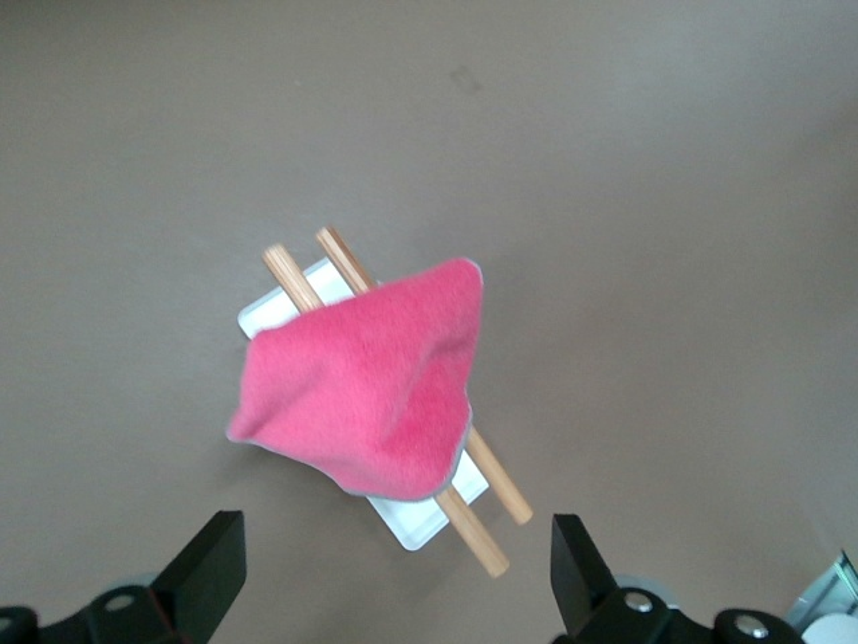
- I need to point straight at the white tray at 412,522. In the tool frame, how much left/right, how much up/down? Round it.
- You'd move 0.01m to the left and 0.12m down.
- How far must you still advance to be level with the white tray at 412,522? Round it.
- Roughly 0.26m ahead of the tips.
